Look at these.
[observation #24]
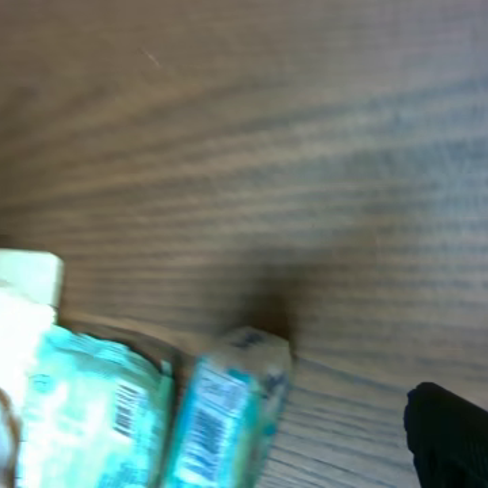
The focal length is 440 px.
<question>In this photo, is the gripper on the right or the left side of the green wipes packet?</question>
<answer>Right</answer>
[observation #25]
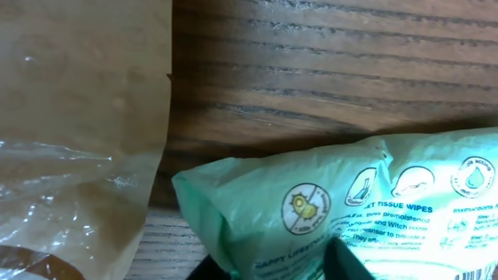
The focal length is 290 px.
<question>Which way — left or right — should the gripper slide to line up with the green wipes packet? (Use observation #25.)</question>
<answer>Right</answer>
